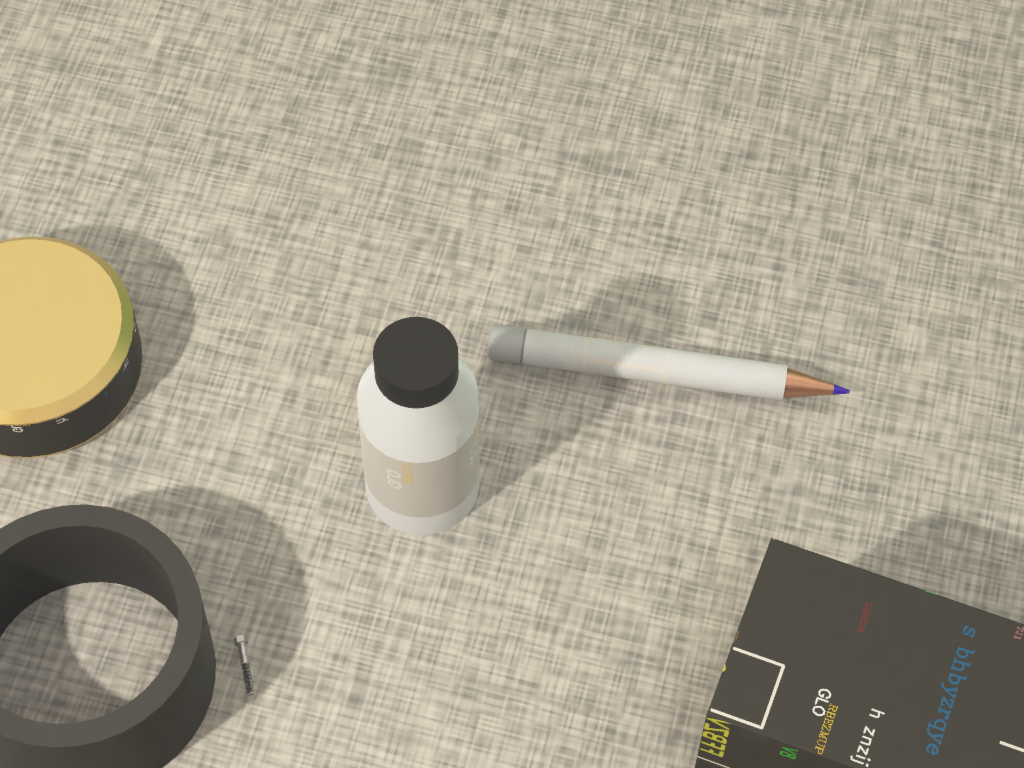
What distance separates the bottle at pixel (419, 428) from the camera?
823 millimetres.
Camera distance of the bolt at pixel (244, 662)?
857 millimetres.
Work out how far the marker at pixel (653, 364) is from the camera's viewpoint.
911 millimetres.
What distance is the point at (812, 727) from the camera at?
773 millimetres.
checking depth order, the point at (871, 504) or the point at (987, 722) nearer the camera?
The point at (987, 722).
What depth does the camera see the point at (967, 78) at?
1000 millimetres.
